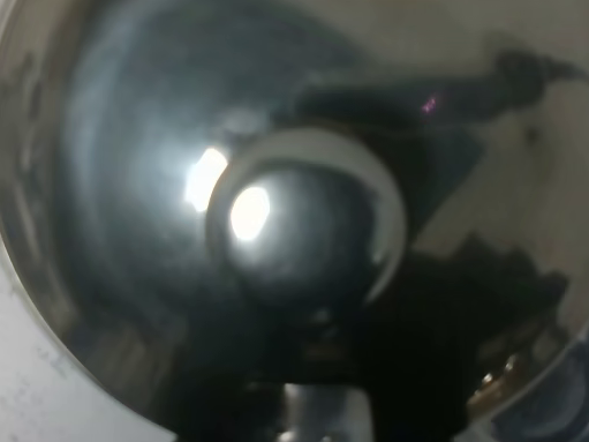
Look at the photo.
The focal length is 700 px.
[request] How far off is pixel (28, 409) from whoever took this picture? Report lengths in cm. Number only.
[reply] 23.7
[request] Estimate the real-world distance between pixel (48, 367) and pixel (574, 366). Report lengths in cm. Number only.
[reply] 17.3
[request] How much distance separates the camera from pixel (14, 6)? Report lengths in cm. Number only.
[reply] 21.2
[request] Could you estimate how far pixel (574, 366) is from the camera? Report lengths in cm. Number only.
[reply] 23.1
